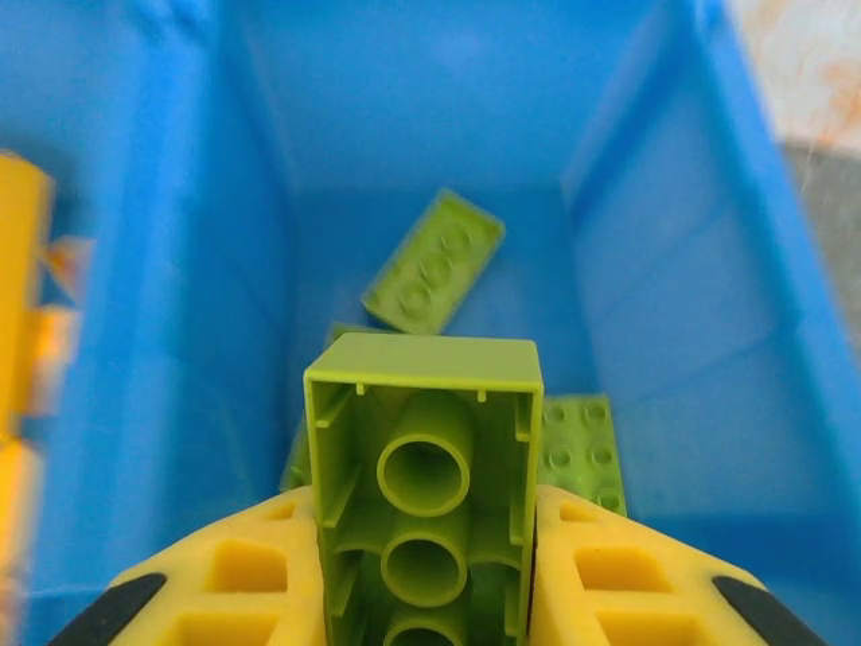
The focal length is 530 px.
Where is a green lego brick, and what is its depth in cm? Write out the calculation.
Pixel: (423, 283)
Opposite edges: (401, 244), (467, 290)
Size in the image = √((467 - 401)² + (290 - 244)²) = 80 px
Physical size ≈ 3.3 cm
Distance from the camera = focal length × physical size / size in the image = 530 × 3.3 / 80 = 21.9 cm
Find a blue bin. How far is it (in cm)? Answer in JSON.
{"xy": [249, 148], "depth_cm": 16.3}
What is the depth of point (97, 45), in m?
0.159
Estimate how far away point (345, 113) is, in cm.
19.6
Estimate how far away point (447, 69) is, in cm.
18.2
